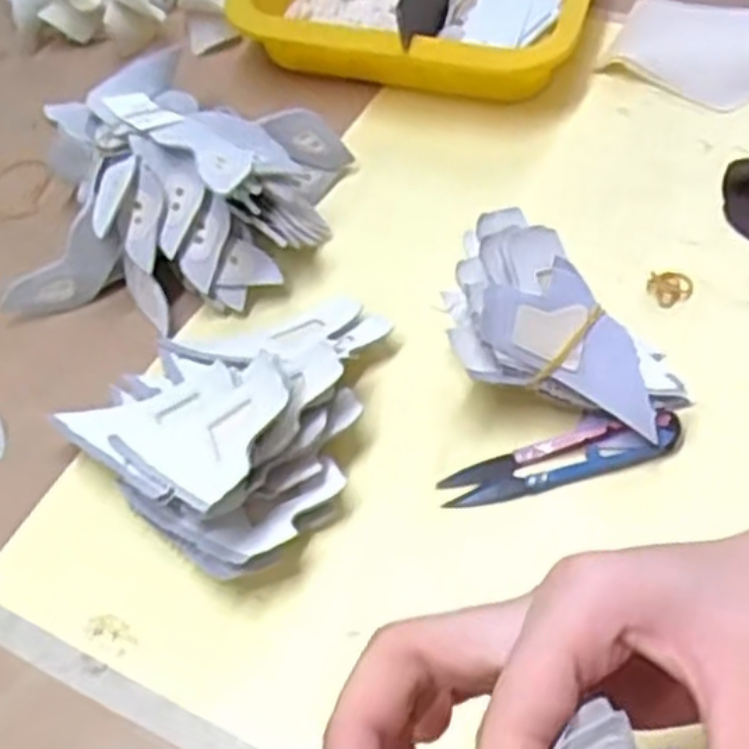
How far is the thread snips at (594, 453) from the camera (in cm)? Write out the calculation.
Endpoints: (444, 503), (682, 436)
Physical span ≈ 10.1 cm
Span in pixels = √((682 − 444)² + (503 − 436)²) = 247 px
Focal length ≈ 970 px
Depth = focal length × physical span / span in pixels = 970 × 10.1 / 247 = 39.7 cm
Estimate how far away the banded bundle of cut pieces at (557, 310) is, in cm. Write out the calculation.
Endpoints: (477, 222), (662, 441)
Physical span ≈ 11.7 cm
Span in pixels = √((662 − 477)² + (441 − 222)²) = 287 px
Depth = focal length × physical span / span in pixels = 970 × 11.7 / 287 = 39.5 cm
